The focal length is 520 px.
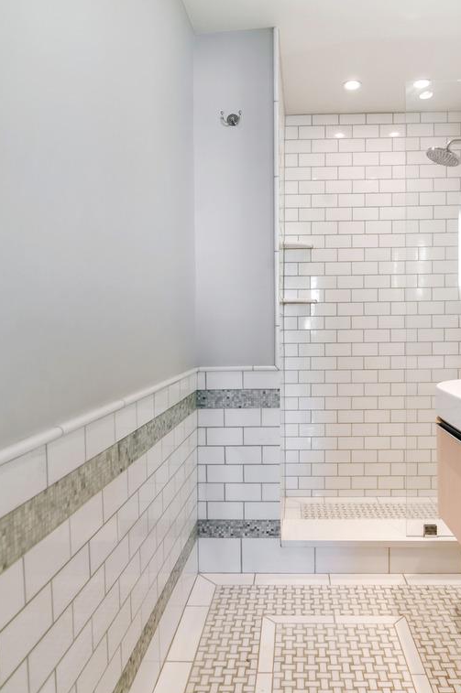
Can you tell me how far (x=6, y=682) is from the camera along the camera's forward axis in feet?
2.89

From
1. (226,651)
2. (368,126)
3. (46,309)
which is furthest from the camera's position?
(368,126)

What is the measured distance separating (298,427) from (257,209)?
1.36 m

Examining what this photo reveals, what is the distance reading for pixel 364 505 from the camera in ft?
9.31

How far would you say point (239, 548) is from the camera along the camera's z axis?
252cm

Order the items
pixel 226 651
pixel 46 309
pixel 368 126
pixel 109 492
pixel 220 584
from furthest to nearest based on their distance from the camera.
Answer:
pixel 368 126
pixel 220 584
pixel 226 651
pixel 109 492
pixel 46 309

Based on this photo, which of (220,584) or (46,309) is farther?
(220,584)

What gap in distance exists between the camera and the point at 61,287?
112 centimetres

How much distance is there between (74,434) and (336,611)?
61.5 inches

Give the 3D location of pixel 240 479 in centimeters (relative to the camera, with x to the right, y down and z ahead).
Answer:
(6, 64, 251)

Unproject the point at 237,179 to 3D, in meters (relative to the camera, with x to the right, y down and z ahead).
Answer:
(0.04, -0.79, 2.47)

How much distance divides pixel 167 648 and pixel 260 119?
7.41 ft

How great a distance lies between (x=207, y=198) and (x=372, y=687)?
208 centimetres

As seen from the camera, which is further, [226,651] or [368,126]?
[368,126]

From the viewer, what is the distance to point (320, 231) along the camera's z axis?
3144mm

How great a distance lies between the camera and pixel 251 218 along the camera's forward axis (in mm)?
2468

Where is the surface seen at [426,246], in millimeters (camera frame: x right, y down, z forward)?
(1079, -549, 2774)

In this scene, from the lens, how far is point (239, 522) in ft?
8.27

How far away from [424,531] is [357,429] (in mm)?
718

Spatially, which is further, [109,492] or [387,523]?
[387,523]

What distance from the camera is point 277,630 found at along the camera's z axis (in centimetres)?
205

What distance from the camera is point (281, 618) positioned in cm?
213

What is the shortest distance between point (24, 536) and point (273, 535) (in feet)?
5.77
